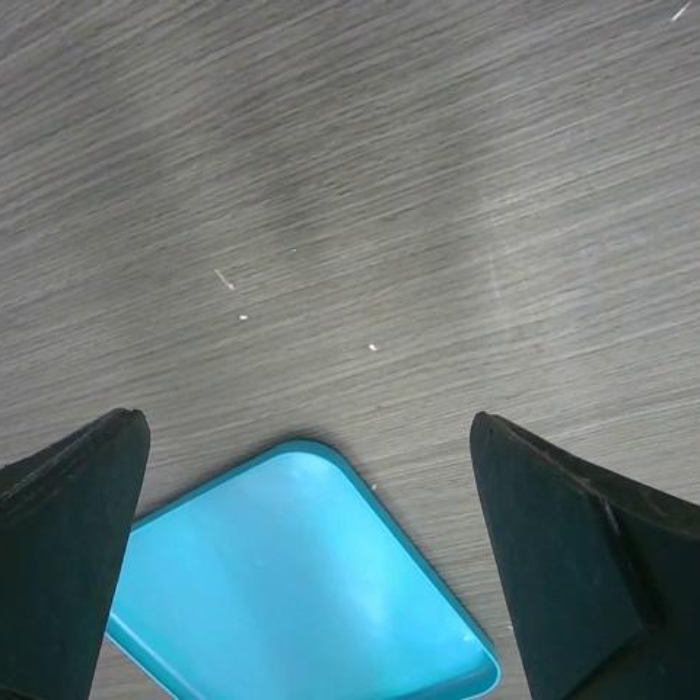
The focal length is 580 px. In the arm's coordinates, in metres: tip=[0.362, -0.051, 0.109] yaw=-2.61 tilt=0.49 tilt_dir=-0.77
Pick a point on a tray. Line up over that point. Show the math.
Tray: at (276, 584)
Going straight down, the gripper lands at: (342, 309)
Offset right in the image ≈ -0.033 m
Offset up in the image ≈ -0.157 m
Image right, in the arm's axes = (cos(yaw), sin(yaw)) = (cos(-2.61), sin(-2.61)) = (-0.862, -0.507)
Image up, in the arm's axes = (-sin(yaw), cos(yaw)) = (0.507, -0.862)
Move = offset right × image right + offset up × image up = -0.033 × (-0.862, -0.507) + (-0.157) × (0.507, -0.862) = (-0.051, 0.152) m
Goal = tip + move = (0.362, -0.051) + (-0.051, 0.152) = (0.311, 0.101) m
Length of the move = √((-0.051)² + 0.152²) = 0.160 m
Lined up already (within 0.02 m)? 0.160 ≥ 0.02, so no
